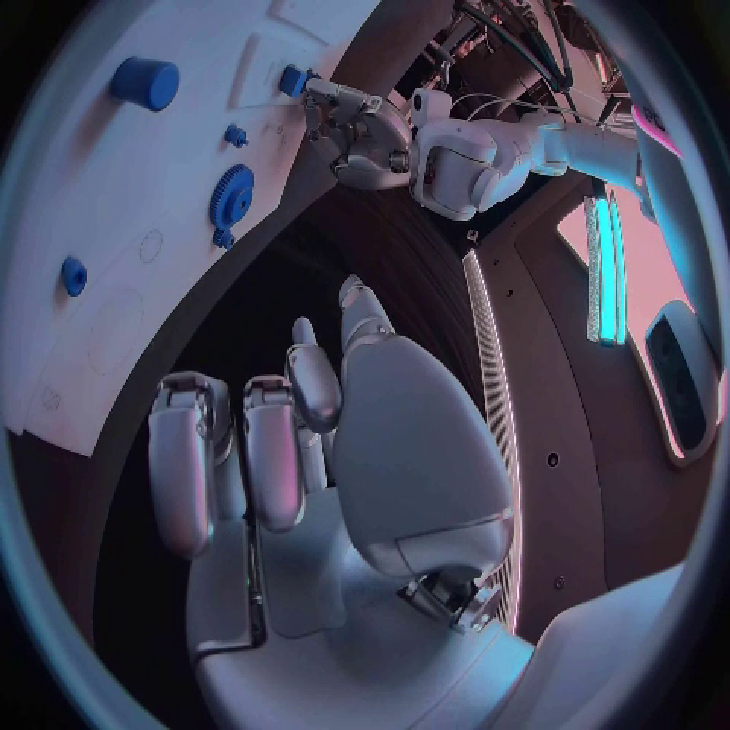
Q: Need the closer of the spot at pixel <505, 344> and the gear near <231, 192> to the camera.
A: The gear near <231, 192>.
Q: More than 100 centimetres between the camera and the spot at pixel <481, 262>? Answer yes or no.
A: Yes.
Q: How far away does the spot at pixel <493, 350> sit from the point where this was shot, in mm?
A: Approximately 1658 millimetres.
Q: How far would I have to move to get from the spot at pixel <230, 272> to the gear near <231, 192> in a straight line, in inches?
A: Approximately 7.8 inches.
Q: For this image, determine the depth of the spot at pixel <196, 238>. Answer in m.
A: Approximately 0.155 metres.
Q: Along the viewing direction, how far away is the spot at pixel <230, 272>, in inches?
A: Approximately 12.5 inches.
